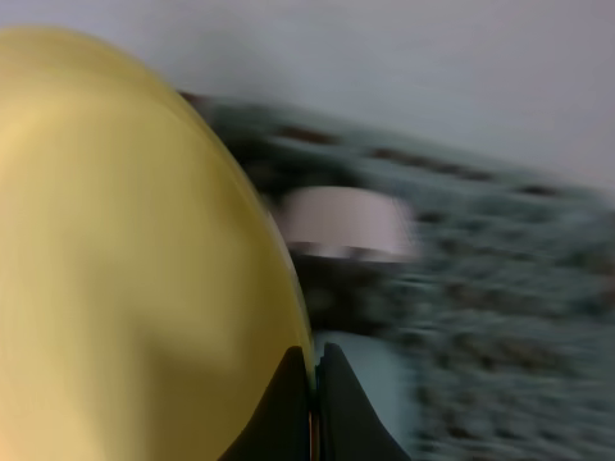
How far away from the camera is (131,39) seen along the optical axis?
1.266ft

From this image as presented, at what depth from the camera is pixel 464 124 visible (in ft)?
1.583

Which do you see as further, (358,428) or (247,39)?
(247,39)

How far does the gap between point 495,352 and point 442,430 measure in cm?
11.2

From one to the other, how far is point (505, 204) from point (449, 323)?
0.572ft

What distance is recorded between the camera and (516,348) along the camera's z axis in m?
0.471

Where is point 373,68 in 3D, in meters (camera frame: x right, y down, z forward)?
(0.065, -0.161, 0.411)

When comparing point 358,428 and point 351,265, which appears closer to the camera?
point 358,428

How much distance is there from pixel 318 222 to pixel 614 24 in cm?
31.1

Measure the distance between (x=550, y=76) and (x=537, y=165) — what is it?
16.5 cm

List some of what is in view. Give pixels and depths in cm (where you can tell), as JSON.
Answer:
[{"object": "plate", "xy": [78, 256]}, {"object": "pinkish bowl", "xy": [340, 220], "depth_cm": 35.5}]

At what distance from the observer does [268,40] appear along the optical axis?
1.256 feet

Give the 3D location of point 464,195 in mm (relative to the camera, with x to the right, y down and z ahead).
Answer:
(187, -42, 496)

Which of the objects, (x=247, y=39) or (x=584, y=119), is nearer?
(x=247, y=39)

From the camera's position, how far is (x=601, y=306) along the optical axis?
51.2cm

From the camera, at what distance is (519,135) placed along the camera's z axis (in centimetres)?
49.8

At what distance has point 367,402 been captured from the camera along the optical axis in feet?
0.224

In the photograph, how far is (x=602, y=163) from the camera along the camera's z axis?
0.544 metres
